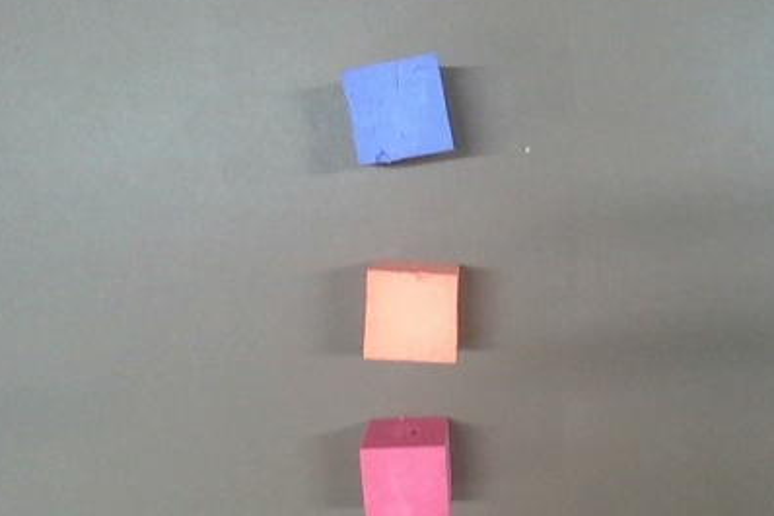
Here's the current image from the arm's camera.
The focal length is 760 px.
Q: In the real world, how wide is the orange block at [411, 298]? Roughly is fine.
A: 0.06 m wide.
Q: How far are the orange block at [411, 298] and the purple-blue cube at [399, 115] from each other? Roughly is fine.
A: 0.12 m or so.
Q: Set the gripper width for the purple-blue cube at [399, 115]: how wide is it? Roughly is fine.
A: I'd estimate 0.06 m.
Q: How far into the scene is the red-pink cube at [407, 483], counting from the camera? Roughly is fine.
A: Depth: 0.53 m.
